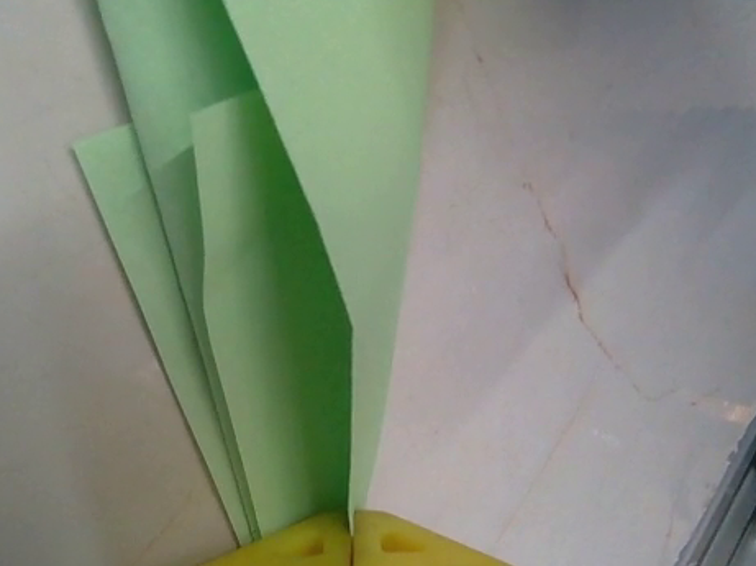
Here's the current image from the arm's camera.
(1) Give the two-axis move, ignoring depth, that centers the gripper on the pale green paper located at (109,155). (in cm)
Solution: Left: 2.4 cm, up: 5.8 cm.
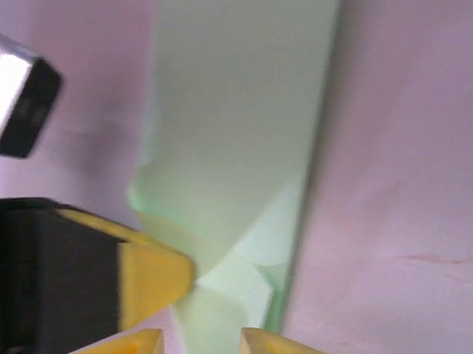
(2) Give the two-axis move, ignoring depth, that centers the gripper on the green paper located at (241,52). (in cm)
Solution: Right: 1.5 cm, up: 5.9 cm.
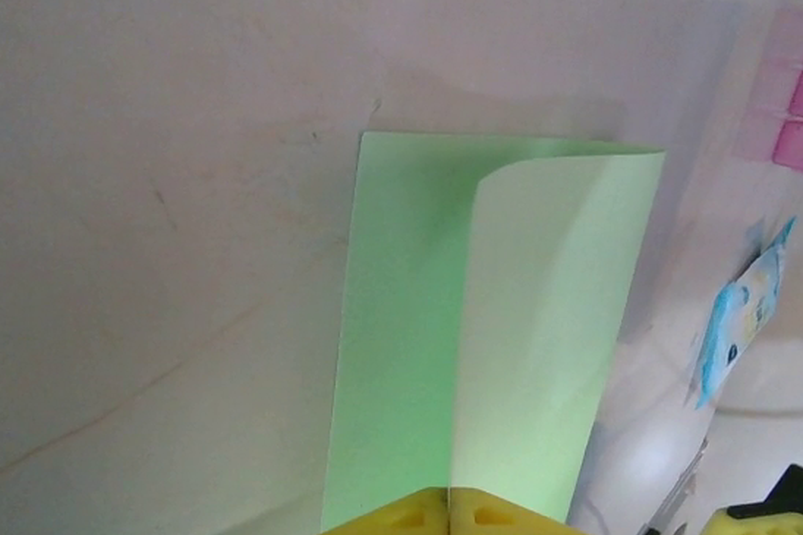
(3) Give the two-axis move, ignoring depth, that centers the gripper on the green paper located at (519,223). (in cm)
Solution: Right: 1.4 cm, up: 3.6 cm.
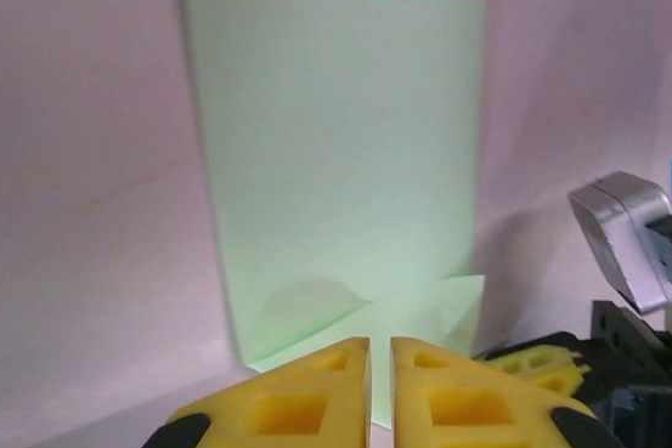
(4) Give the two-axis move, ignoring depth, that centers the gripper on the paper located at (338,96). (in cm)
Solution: Left: 1.2 cm, up: 3.3 cm.
